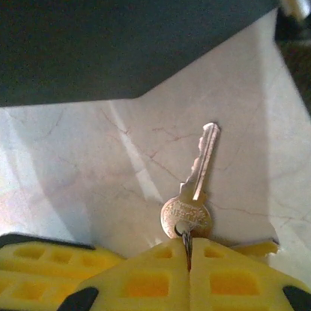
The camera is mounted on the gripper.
forward distance from the fingertips along the gripper's axis to the key at (195, 177) (centimeters):
1
wrist-cam fingertip alignment to the key at (195, 177) (centimeters; use signs: + is right and up):
(0, 2)
